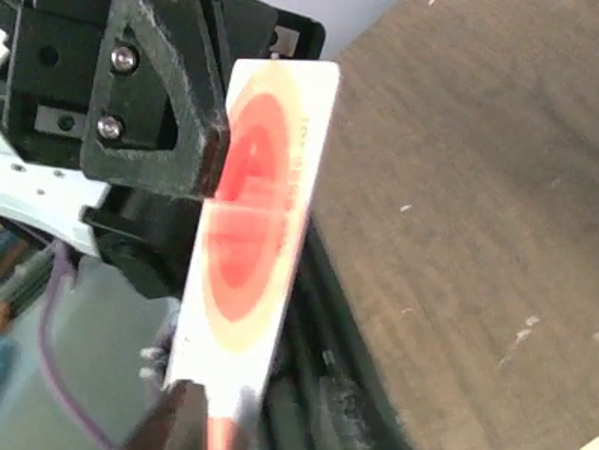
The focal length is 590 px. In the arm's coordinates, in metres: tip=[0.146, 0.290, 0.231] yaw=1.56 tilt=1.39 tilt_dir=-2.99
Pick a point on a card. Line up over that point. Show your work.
Card: pixel (257, 198)
Going straight down, the gripper lands at: (263, 416)
Gap right in the image ~ 0.014 m
Gap up in the image ~ 0.028 m
Image right, in the arm's axes = (cos(yaw), sin(yaw)) = (cos(1.56), sin(1.56)) = (0.011, 1.000)
Image up, in the arm's axes = (-sin(yaw), cos(yaw)) = (-1.000, 0.011)
Move = gap right * image right + gap up * image up = 0.014 * (0.011, 1.000) + 0.028 * (-1.000, 0.011) = (-0.028, 0.014) m
Target = tip + move = (0.146, 0.290) + (-0.028, 0.014) = (0.118, 0.304) m
Distance to move = sqrt((-0.028)**2 + 0.014**2) = 0.031 m
Already lined up (within 0.02 m)? 0.031 >= 0.02, so no
